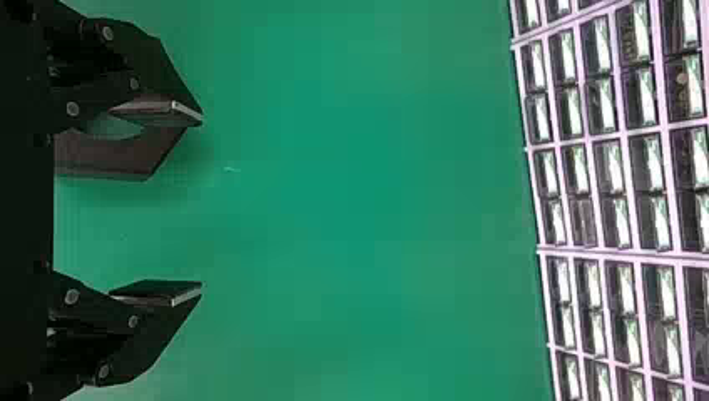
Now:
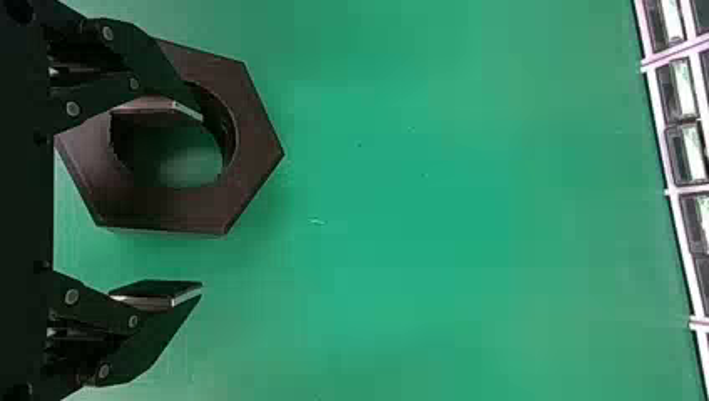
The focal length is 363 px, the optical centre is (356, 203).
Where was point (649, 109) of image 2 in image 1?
[515, 80]
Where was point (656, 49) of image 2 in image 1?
[521, 30]
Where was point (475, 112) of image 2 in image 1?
[371, 80]
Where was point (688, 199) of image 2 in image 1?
[538, 154]
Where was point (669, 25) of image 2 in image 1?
[530, 11]
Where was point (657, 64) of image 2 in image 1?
[522, 44]
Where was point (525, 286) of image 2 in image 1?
[411, 224]
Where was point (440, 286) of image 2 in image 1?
[341, 225]
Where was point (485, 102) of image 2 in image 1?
[380, 71]
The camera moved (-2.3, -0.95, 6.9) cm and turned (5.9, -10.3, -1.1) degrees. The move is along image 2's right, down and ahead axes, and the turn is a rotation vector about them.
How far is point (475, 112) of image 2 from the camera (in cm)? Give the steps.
Same point in image 1: (371, 80)
Lens distortion: small
Without the rotation = (371, 80) rotated by (-5.9, 10.3, 1.1) degrees = (438, 119)
Disparity in x = 438 - 475 = -37 px
Pixels from centre = 438 - 356 = 82 px
Depth = (focal length * move right - pixels from centre * move ahead) / disparity = (363 * (-2.3) - 82 * 6.9) / (-37) = (-834.9 - 565.8) / (-37) = -1400.7 / (-37) = 37.9 cm
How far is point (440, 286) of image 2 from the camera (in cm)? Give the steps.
Same point in image 1: (341, 225)
Lens distortion: small
Without the rotation = (341, 225) rotated by (-5.9, 10.3, 1.1) degrees = (406, 264)
Disparity in x = 406 - 440 = -34 px
Pixels from centre = 406 - 356 = 50 px
Depth = (focal length * move right - pixels from centre * move ahead) / disparity = (363 * (-2.3) - 50 * 6.9) / (-34) = (-834.9 - 345) / (-34) = -1179.9 / (-34) = 34.7 cm
